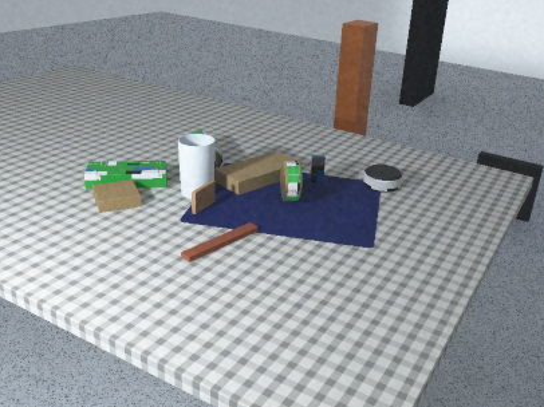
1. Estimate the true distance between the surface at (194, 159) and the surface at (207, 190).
6.6 cm
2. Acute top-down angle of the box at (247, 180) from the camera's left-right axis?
41°
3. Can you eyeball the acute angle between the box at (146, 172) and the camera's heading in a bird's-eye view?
80°
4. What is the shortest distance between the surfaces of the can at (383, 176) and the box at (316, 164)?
9.1 cm
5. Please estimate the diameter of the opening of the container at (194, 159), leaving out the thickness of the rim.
7.0 cm
